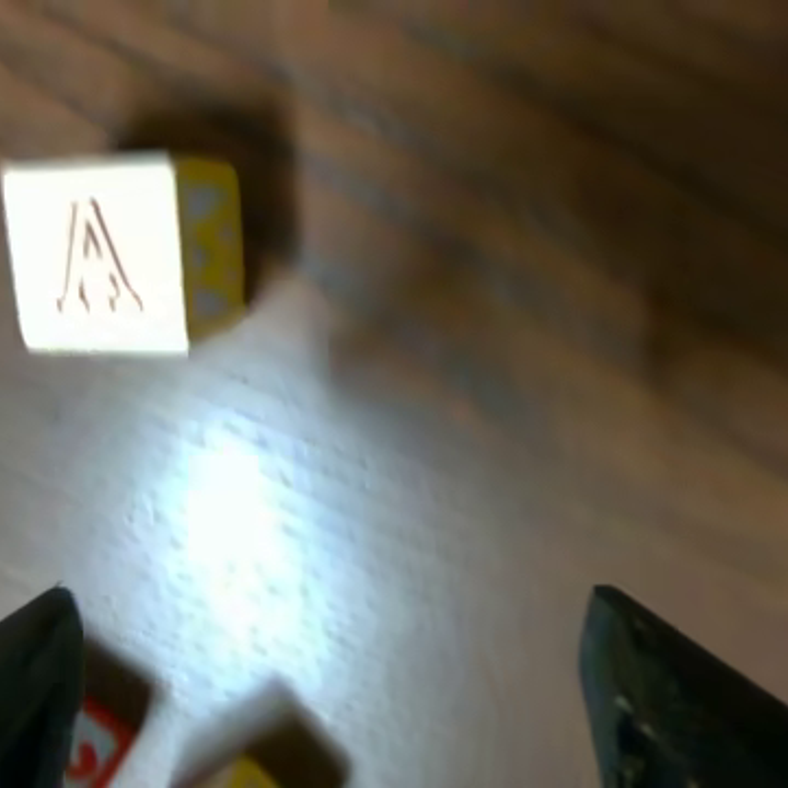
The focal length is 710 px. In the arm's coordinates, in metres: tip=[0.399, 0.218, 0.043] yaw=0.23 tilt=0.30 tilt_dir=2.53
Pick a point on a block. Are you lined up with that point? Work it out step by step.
Block: pixel (125, 252)
Spot straight below the gripper: (373, 510)
Error right in the picture ≈ -0.036 m
Error up in the picture ≈ 0.052 m
Picture right, in the arm's axes = (cos(yaw), sin(yaw)) = (cos(0.23), sin(0.23)) = (0.974, 0.228)
Picture up, in the arm's axes = (-sin(yaw), cos(yaw)) = (-0.228, 0.974)
Move = error right * picture right + error up * picture up = -0.036 * (0.974, 0.228) + 0.052 * (-0.228, 0.974) = (-0.047, 0.042) m
Goal = tip + move = (0.399, 0.218) + (-0.047, 0.042) = (0.352, 0.260) m
Distance to move = sqrt((-0.047)^2 + 0.042^2) = 0.063 m
Lined up (within 0.02 m)? 0.063 >= 0.02, so no
